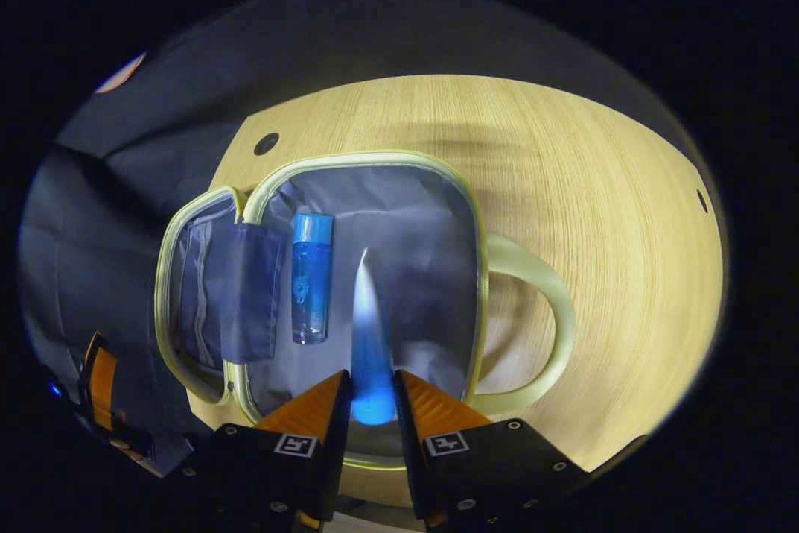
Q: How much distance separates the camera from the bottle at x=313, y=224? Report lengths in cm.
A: Looks like 23.5 centimetres.
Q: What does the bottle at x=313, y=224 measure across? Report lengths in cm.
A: Something like 3.7 centimetres.
